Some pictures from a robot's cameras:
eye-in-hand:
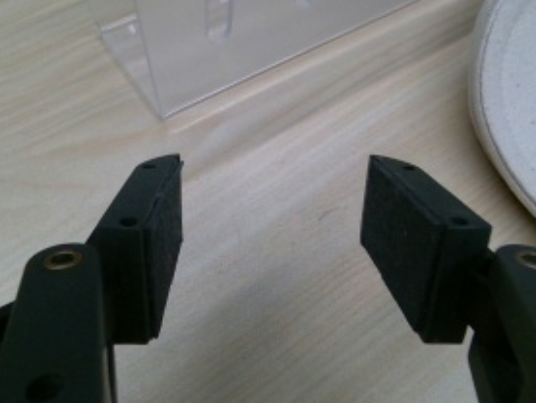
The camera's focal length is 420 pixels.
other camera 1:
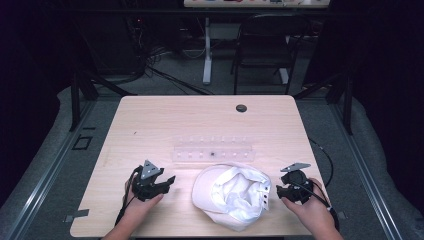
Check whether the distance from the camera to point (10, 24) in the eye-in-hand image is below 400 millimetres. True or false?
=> True
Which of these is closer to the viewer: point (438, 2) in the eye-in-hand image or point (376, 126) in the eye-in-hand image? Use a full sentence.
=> Checking point (438, 2) in the eye-in-hand image against point (376, 126) in the eye-in-hand image, the one with less depth is point (376, 126) in the eye-in-hand image.
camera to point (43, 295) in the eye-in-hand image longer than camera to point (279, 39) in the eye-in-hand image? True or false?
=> False
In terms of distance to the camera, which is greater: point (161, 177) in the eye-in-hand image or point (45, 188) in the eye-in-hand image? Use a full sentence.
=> Comparing point (45, 188) in the eye-in-hand image and point (161, 177) in the eye-in-hand image, the more distant object is point (45, 188) in the eye-in-hand image.
